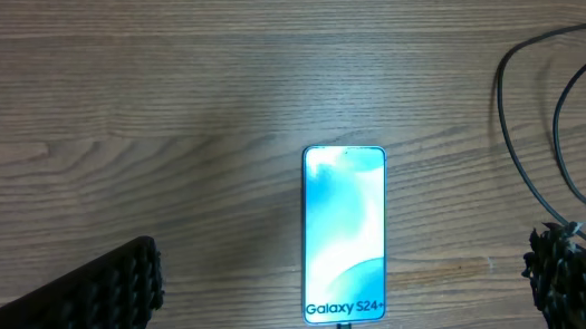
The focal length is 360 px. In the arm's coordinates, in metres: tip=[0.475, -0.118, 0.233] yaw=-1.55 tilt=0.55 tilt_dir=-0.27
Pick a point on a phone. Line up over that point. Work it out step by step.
Phone: pixel (344, 168)
Going straight down, the gripper lands at: (289, 182)
Error right in the picture: about 0.048 m
Error up in the picture: about 0.013 m
Picture right, in the arm's axes = (cos(yaw), sin(yaw)) = (cos(-1.55), sin(-1.55)) = (0.021, -1.000)
Picture up, in the arm's axes = (-sin(yaw), cos(yaw)) = (1.000, 0.021)
Move = error right * picture right + error up * picture up = 0.048 * (0.021, -1.000) + 0.013 * (1.000, 0.021) = (0.014, -0.048) m
Target = tip + move = (0.475, -0.118) + (0.014, -0.048) = (0.489, -0.166) m
Length of the move = sqrt(0.014^2 + (-0.048)^2) = 0.050 m
Lined up to begin with (within 0.02 m)? 0.050 >= 0.02, so no
